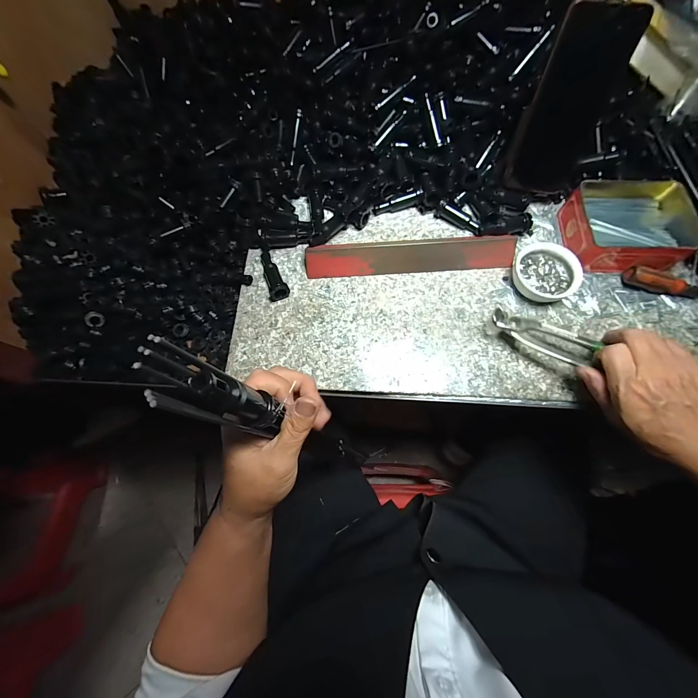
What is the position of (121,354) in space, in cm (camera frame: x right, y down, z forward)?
(-27.3, 0.6, 37.6)

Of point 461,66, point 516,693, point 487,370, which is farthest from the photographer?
point 461,66

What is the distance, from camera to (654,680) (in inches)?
7.08

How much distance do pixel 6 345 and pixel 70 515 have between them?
3.279 ft

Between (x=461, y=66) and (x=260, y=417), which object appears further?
(x=461, y=66)

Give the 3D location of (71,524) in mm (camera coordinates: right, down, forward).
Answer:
(-904, 572, 1019)

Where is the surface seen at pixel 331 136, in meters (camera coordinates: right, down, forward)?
(-0.024, -0.286, 0.421)

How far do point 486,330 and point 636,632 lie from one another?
266 millimetres

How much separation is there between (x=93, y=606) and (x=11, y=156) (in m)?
1.310

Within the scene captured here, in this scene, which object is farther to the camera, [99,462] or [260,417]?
[99,462]

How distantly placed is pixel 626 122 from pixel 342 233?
38.7 cm

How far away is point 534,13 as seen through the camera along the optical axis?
39.6 cm

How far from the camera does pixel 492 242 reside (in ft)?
1.274

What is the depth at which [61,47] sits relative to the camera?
0.428 metres

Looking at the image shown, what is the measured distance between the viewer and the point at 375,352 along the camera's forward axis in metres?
0.367

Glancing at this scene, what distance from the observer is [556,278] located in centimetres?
37.9

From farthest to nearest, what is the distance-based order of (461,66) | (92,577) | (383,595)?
(92,577), (461,66), (383,595)

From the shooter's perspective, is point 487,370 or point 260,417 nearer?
point 260,417

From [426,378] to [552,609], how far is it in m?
0.208

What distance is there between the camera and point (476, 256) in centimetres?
39.5

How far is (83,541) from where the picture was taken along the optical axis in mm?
1046

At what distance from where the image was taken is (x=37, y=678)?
2.876 feet

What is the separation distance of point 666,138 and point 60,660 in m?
1.806
